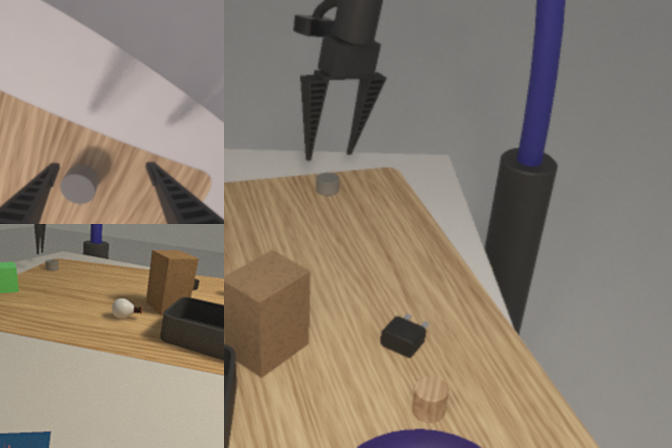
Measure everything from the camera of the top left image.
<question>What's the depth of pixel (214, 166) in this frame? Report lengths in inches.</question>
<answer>approximately 7.4 in</answer>
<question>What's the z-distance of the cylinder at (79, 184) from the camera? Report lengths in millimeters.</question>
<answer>approximately 180 mm</answer>
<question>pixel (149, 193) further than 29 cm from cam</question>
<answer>no</answer>
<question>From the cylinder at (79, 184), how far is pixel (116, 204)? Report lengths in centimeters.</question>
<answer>approximately 4.9 cm</answer>
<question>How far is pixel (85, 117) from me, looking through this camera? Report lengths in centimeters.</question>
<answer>approximately 18.9 cm</answer>
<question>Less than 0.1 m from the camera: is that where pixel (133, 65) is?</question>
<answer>no</answer>
